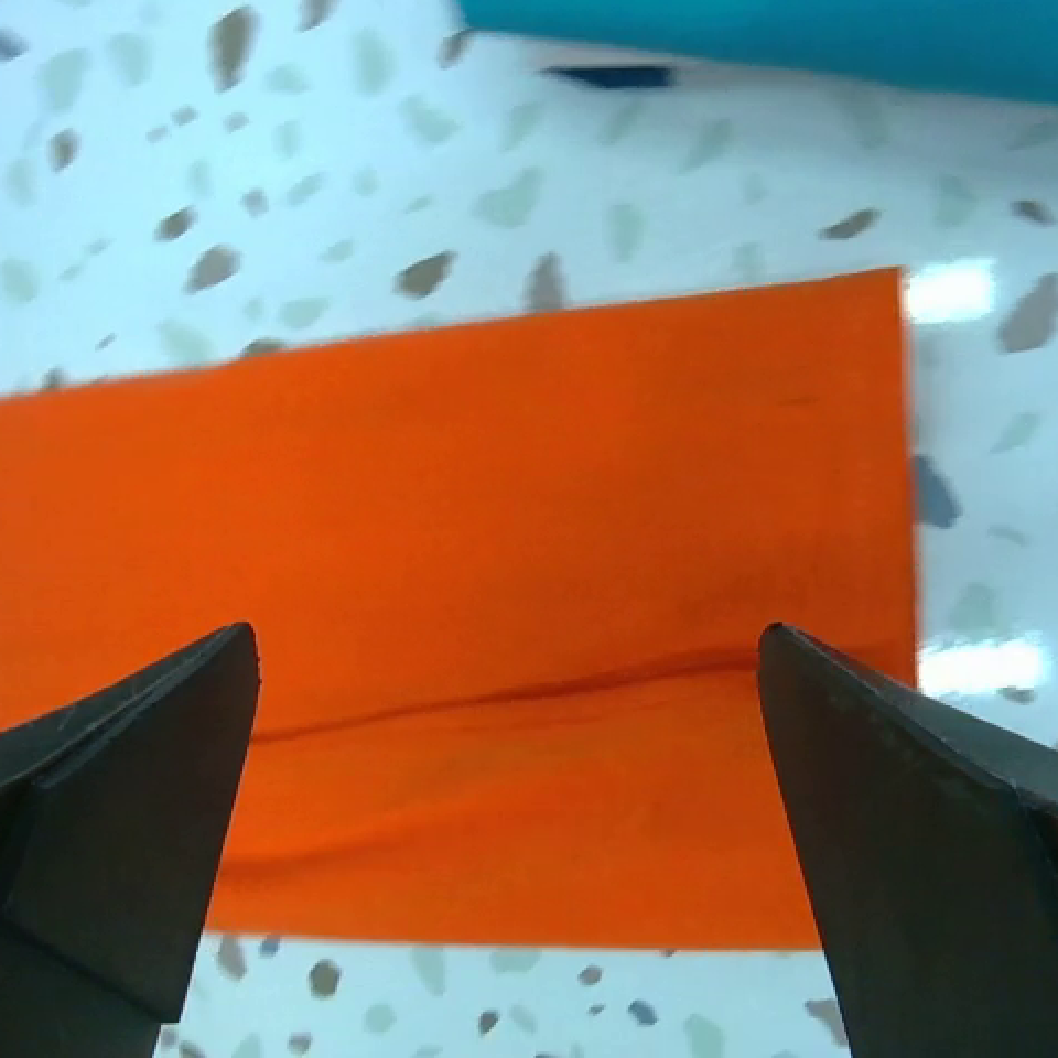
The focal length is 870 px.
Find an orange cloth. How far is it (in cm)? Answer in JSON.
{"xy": [508, 545], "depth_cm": 27.4}
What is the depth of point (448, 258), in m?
0.27
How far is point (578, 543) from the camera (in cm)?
26.8
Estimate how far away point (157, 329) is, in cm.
30.1
